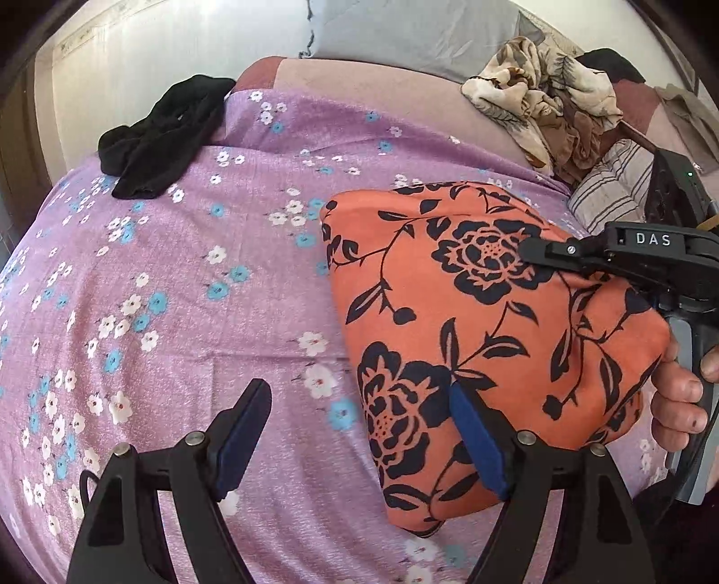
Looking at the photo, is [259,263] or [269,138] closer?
[259,263]

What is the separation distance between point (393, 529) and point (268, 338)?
166 millimetres

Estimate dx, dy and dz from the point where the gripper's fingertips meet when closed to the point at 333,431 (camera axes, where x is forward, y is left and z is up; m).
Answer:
(0.041, 0.016, -0.046)

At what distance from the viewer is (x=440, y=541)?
0.123 m

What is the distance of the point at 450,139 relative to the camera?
17.32 inches

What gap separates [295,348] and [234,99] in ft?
1.644

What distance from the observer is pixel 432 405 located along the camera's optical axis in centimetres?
11.8

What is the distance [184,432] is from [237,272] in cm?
15.6

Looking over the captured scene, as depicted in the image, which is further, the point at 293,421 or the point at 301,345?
the point at 301,345

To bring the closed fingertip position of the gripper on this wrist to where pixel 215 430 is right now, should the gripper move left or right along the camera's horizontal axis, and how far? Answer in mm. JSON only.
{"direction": "left", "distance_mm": 45}

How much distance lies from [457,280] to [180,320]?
0.217 m

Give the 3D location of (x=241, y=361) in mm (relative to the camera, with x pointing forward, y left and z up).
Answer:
(191, 87, -39)

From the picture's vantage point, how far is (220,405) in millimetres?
167

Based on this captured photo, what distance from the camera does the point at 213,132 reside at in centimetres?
39.4

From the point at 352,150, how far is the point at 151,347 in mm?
453

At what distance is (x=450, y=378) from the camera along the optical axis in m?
0.121

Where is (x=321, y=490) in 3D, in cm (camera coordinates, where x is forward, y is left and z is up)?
(14.3, 2.3, -11.1)

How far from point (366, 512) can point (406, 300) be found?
13.2 centimetres

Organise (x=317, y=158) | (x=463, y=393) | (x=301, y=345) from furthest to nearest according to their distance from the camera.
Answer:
1. (x=317, y=158)
2. (x=301, y=345)
3. (x=463, y=393)

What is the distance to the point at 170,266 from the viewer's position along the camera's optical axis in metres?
0.237

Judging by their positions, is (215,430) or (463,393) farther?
(463,393)

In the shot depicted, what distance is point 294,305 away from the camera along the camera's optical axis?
9.17 inches

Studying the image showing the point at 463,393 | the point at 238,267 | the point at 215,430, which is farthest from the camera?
the point at 238,267

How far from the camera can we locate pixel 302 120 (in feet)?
1.338

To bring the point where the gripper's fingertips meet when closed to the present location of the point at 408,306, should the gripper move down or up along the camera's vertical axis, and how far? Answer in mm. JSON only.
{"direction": "up", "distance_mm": 37}

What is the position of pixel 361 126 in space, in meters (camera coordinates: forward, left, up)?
(0.428, -0.006, 0.338)

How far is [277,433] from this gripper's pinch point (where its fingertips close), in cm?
7.7
